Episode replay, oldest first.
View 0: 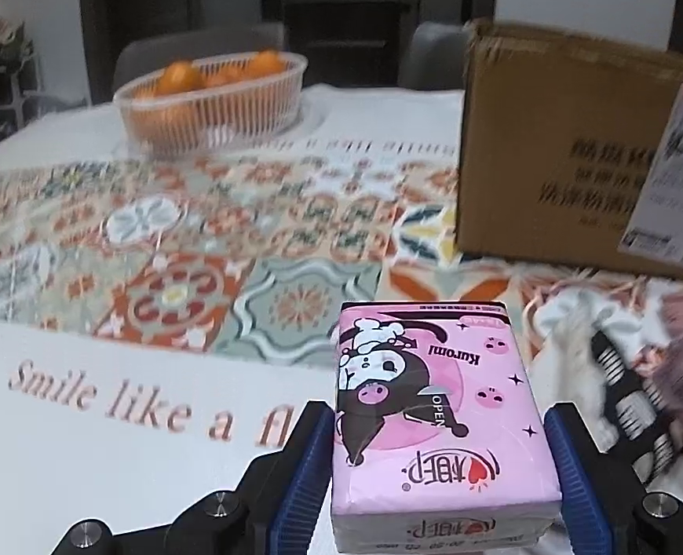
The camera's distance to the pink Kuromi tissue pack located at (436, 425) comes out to 0.104 meters.
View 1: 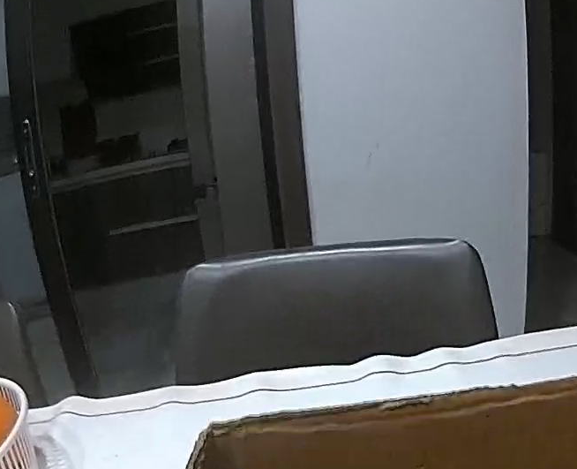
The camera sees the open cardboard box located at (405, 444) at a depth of 0.219 meters.
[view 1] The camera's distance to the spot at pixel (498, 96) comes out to 1.305 meters.
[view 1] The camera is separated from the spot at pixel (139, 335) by 2.553 meters.
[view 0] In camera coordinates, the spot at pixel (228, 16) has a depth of 1.577 meters.
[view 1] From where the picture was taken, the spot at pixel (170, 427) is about 0.498 meters away.
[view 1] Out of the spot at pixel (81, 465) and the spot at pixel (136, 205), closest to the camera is the spot at pixel (81, 465).
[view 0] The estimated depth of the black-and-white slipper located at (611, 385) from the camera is 0.165 meters.
